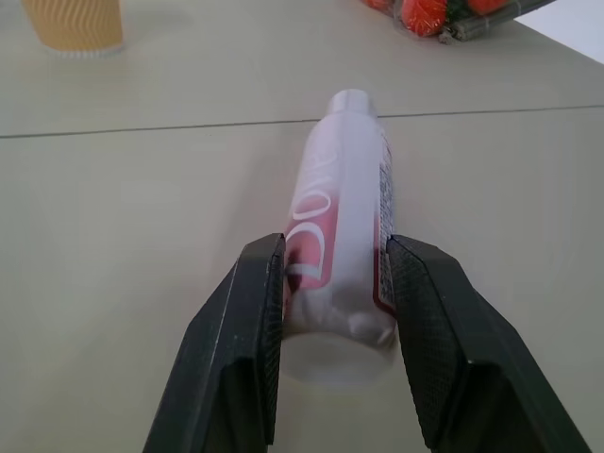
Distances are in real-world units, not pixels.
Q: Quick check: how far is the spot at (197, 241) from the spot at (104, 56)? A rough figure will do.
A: 20 centimeters
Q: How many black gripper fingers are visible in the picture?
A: Two black gripper fingers are visible.
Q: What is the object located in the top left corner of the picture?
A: It is the lower part of an orange-yellow object with a ridged edge, resembling a paper cup or baking cup.
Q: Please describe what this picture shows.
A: A black two-fingered gripper is positioned around a white and pink bottle-shaped container lying on a pale surface, with an orange-yellow ridged object and a bundle of red and green items partly visible at the top.
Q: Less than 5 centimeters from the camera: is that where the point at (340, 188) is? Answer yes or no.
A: No
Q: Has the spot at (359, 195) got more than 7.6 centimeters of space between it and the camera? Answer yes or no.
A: Yes
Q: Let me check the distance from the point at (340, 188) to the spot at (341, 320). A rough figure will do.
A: 5 centimeters
